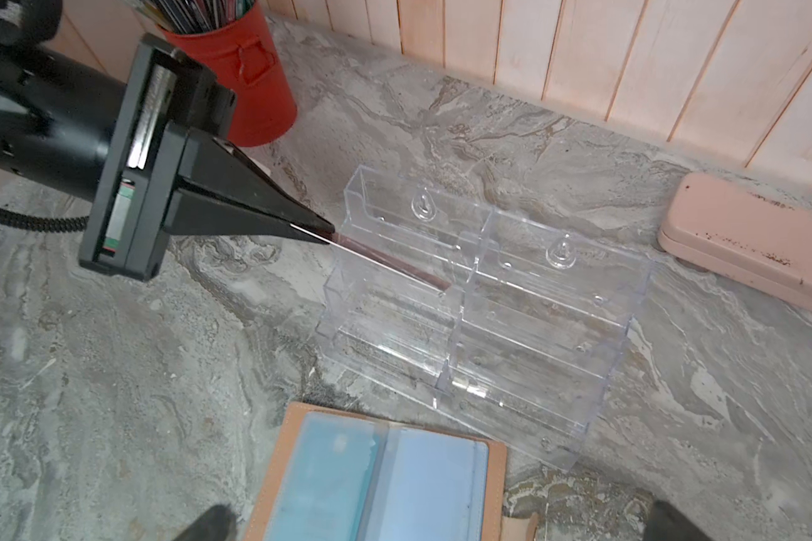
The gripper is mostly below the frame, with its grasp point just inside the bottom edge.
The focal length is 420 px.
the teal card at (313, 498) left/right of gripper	left
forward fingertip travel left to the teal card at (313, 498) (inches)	5
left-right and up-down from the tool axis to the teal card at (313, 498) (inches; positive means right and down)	(-3, 6)
